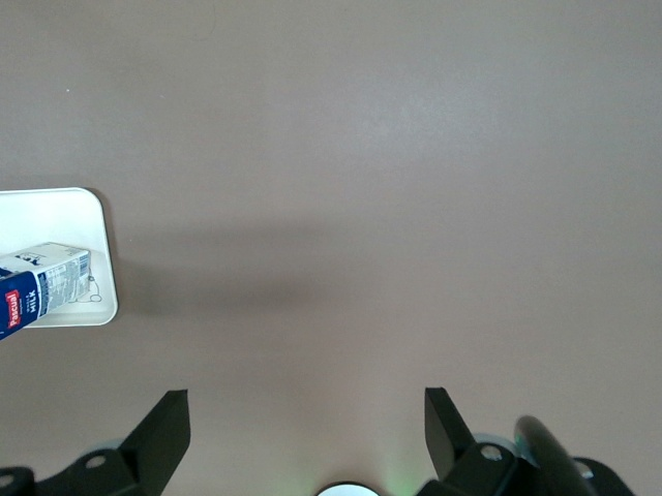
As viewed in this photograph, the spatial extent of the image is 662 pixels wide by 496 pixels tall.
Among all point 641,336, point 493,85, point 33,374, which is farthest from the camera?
point 33,374

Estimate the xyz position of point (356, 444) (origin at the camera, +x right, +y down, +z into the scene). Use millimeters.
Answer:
(39, 334, 680)

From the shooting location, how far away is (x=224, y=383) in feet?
2.179

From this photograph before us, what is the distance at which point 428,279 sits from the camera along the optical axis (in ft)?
2.022

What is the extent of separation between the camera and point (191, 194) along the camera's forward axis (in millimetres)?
602

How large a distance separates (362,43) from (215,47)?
206mm

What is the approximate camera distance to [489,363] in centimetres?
64.2

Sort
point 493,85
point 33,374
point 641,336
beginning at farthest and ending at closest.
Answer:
point 33,374
point 641,336
point 493,85

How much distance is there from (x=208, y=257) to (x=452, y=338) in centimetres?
40.4

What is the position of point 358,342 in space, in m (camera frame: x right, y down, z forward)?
(0.040, 0.149, 0.641)

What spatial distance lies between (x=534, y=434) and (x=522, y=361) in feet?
1.699

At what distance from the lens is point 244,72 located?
0.564 metres

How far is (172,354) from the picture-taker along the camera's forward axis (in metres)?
0.657

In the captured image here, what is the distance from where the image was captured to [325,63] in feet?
1.831

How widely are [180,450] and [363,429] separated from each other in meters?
0.591

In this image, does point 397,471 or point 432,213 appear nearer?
point 432,213

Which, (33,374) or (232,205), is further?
(33,374)

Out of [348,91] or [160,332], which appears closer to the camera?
[348,91]

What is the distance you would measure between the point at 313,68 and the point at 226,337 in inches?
16.99

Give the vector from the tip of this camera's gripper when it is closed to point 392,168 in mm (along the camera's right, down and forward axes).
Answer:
(97, -178, 420)

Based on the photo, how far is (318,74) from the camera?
56.1cm

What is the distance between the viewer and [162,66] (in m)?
0.566

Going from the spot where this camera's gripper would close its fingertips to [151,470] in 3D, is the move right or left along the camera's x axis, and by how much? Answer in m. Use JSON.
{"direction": "left", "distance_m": 0.043}

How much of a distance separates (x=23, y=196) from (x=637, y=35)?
91.0cm

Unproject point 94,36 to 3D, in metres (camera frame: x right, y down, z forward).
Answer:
(-0.338, -0.302, 0.560)

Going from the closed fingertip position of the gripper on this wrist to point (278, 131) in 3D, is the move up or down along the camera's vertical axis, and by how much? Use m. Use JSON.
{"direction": "up", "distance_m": 0.231}

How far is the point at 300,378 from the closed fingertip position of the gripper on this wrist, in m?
0.519
